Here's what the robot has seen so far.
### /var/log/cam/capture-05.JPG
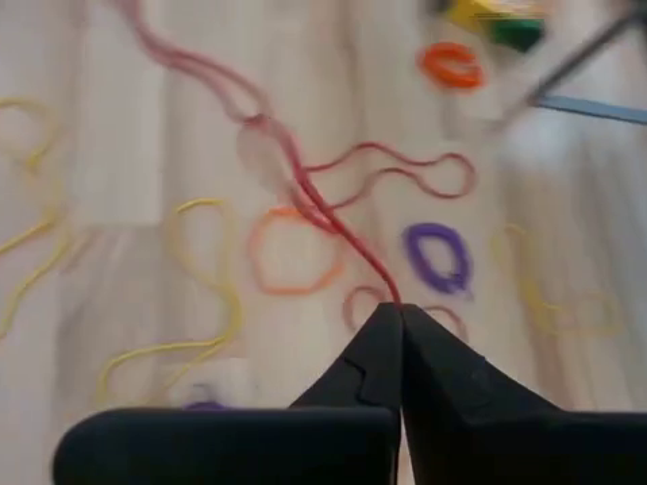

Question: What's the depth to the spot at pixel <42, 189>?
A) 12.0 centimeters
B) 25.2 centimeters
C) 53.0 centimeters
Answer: B

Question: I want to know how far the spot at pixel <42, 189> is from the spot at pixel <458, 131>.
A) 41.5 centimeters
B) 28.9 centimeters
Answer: B

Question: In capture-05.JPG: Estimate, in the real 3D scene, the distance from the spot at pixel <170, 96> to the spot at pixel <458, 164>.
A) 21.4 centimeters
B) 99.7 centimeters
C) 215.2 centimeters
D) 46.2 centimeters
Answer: A

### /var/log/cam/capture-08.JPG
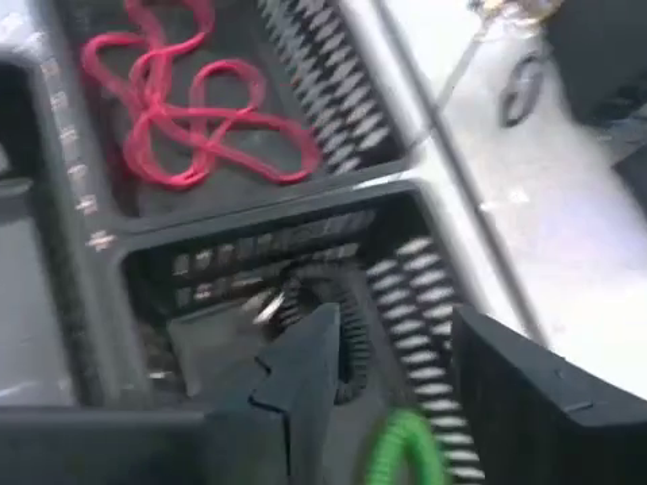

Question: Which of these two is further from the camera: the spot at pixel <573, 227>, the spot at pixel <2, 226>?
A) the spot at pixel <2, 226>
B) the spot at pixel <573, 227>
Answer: B

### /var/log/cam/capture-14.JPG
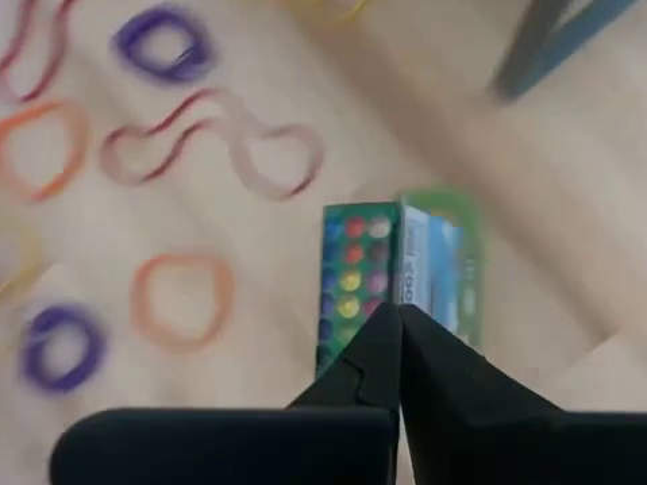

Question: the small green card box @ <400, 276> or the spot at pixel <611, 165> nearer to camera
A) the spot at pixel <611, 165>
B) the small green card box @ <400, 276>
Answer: B

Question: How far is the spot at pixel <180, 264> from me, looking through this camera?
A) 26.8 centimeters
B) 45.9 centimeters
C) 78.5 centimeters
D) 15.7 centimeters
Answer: A

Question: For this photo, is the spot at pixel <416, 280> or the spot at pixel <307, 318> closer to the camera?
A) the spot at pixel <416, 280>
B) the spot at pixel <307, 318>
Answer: A

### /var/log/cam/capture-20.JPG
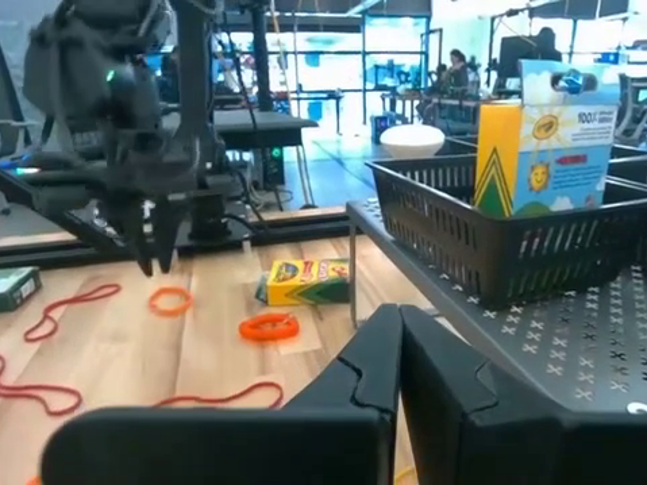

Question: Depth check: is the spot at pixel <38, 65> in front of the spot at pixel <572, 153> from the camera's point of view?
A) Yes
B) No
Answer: B

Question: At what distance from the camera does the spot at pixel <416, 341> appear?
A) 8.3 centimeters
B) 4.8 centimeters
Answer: A

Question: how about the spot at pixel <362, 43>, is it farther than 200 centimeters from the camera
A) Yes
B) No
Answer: A

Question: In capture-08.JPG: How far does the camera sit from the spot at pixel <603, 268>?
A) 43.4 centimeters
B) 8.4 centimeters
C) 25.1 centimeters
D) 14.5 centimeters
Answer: A

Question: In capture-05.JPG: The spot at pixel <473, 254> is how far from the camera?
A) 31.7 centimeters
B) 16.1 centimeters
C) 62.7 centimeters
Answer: A

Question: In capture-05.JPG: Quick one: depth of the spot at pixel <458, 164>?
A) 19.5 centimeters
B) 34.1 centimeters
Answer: B

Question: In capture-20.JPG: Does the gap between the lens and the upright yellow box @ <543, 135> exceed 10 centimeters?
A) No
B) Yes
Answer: B

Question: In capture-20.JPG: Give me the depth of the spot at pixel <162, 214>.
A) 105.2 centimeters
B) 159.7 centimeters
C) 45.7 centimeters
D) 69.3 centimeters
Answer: C

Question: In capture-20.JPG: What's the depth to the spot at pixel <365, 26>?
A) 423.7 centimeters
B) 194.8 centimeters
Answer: A

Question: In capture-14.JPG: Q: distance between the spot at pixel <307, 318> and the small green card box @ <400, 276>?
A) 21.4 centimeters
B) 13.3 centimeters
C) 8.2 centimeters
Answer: B

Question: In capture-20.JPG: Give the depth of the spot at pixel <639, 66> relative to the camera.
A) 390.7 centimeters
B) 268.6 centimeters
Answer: A

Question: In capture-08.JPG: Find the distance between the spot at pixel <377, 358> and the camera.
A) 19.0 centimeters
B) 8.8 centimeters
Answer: A

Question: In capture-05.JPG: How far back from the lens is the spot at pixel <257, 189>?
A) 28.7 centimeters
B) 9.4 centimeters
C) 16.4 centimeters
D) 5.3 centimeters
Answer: A

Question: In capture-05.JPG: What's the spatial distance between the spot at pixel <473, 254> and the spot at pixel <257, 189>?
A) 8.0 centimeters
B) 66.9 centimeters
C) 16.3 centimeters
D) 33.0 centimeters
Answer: C

